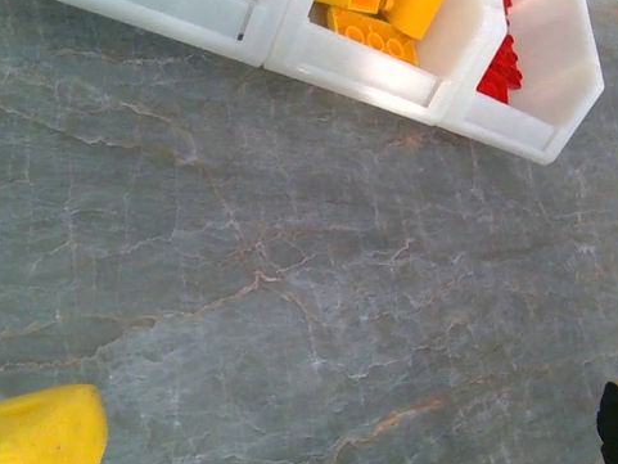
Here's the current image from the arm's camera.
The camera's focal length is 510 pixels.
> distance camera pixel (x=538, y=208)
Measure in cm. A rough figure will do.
~40cm
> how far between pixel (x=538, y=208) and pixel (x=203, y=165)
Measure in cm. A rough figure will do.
~28cm
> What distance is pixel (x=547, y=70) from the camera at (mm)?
~374mm
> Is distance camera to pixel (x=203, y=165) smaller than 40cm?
Yes
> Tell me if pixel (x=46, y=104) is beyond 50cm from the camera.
No
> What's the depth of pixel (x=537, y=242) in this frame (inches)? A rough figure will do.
~15in
